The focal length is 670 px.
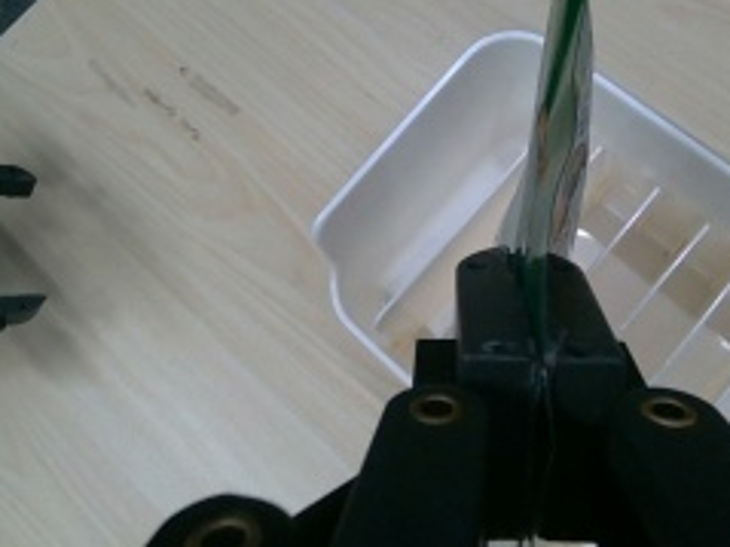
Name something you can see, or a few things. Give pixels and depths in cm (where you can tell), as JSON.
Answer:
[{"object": "pouch", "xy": [563, 114]}, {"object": "white ribbed tray", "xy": [410, 197], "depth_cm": 31.2}]

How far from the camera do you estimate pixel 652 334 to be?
0.310 metres

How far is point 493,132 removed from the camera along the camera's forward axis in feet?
1.070

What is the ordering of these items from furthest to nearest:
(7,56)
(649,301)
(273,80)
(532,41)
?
1. (7,56)
2. (273,80)
3. (649,301)
4. (532,41)

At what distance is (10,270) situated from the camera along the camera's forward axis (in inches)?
16.03

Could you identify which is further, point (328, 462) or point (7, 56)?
point (7, 56)

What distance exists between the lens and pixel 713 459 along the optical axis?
0.200ft

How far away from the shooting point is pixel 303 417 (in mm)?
347

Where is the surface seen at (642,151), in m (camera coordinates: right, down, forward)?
(0.116, -0.051, 0.263)

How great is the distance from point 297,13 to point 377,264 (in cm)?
17.2

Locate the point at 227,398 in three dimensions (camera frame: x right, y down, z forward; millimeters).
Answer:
(-70, 65, 359)

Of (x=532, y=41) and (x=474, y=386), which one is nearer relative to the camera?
(x=474, y=386)

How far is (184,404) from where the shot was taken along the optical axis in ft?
1.194

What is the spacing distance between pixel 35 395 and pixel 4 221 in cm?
10.7

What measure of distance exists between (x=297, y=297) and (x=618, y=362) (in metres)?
0.292

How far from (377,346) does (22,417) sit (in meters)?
0.216

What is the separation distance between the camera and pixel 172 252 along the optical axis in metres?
0.385

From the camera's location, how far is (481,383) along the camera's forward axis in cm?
7.9
